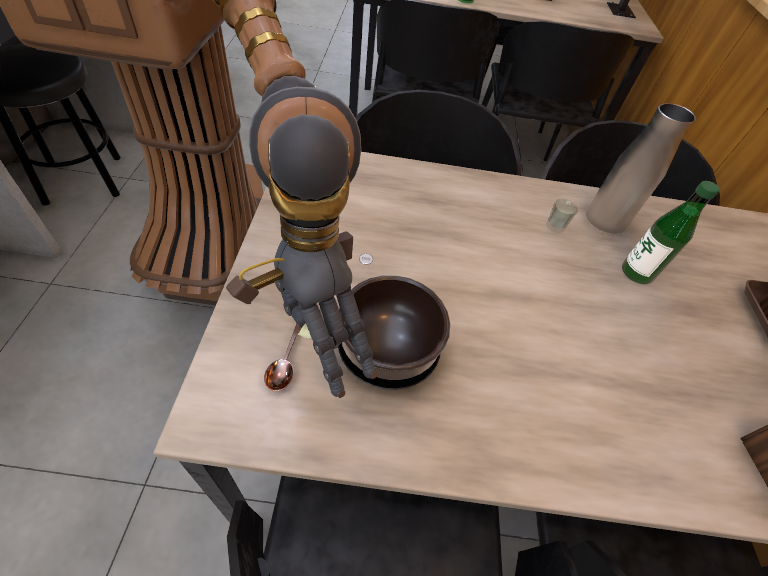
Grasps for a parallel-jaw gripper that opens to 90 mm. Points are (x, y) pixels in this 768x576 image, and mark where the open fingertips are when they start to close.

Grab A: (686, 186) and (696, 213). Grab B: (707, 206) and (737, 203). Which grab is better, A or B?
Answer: A

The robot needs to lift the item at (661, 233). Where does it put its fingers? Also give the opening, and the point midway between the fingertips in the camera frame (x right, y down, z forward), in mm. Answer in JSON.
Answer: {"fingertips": [[680, 192], [709, 212]], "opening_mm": 54, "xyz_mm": [508, -139, 728]}

